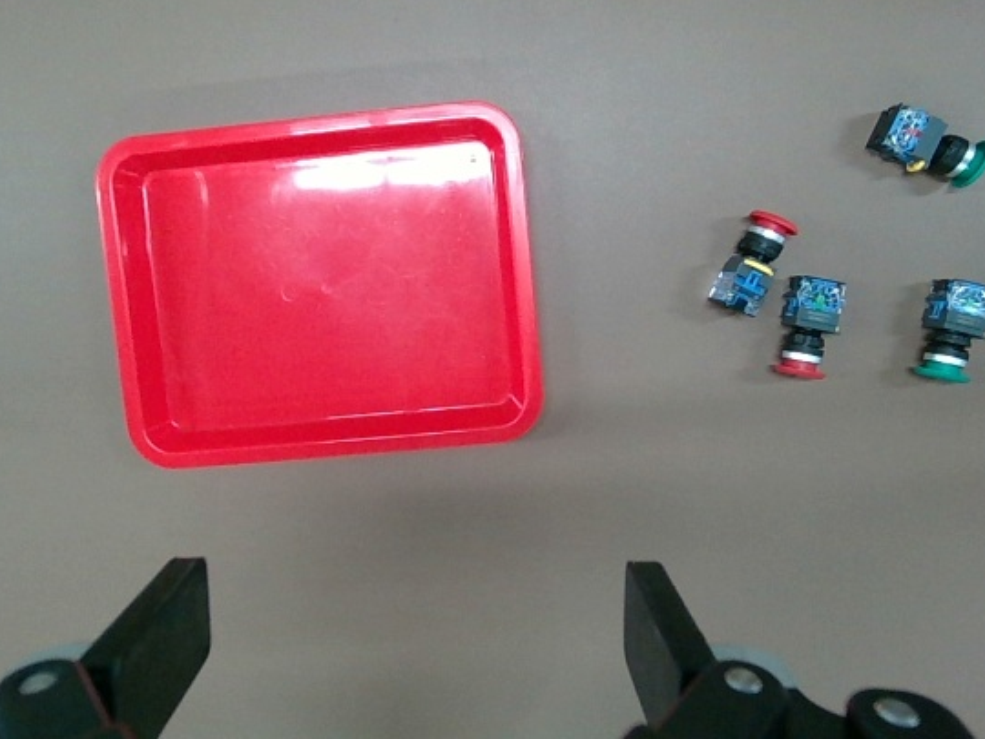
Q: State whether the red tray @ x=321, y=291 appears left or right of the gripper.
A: left
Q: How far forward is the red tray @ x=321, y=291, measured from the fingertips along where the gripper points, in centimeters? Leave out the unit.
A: 42.0
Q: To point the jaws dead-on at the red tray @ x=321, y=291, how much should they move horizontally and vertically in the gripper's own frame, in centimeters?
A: left 10.6 / up 4.0
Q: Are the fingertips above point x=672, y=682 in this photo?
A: yes
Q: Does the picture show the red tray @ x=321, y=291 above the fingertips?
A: yes
